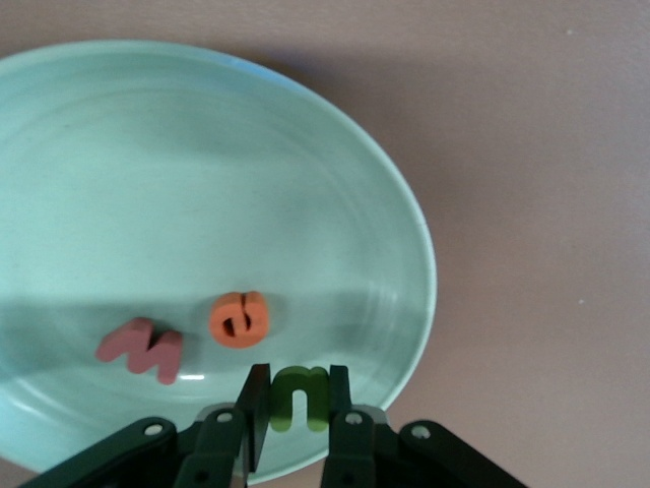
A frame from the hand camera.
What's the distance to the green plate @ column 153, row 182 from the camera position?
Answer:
Around 146 mm
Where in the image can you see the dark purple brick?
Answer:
I don't see the dark purple brick anywhere in the frame.
